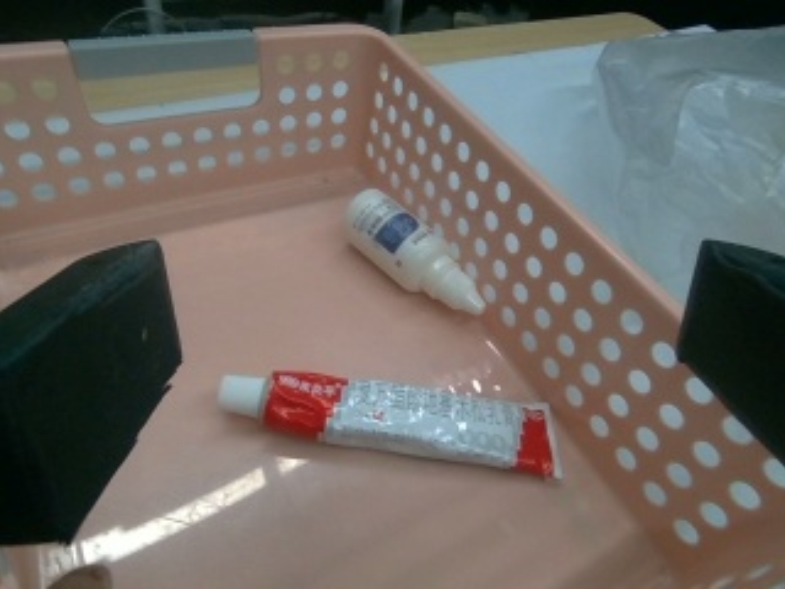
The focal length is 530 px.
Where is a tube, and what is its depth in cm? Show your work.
Position in the image: (396, 418)
Endpoints: (222, 390), (556, 442)
Apparent size = √((556 − 222)² + (442 − 390)²) = 338 px
Real size ≈ 13.5 cm
Depth = focal length × real size ÷ apparent size = 530 × 13.5 ÷ 338 = 21.2 cm
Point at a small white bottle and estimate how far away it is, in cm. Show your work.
Position in the image: (401, 244)
Endpoints: (350, 203), (482, 313)
Apparent size = √((482 − 350)² + (313 − 203)²) = 172 px
Real size ≈ 8.4 cm
Depth = focal length × real size ÷ apparent size = 530 × 8.4 ÷ 172 = 25.9 cm
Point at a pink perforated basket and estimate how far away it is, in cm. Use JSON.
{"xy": [28, 185], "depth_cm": 23.5}
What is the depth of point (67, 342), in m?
0.06
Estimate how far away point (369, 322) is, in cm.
25.0
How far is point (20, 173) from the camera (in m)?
0.23
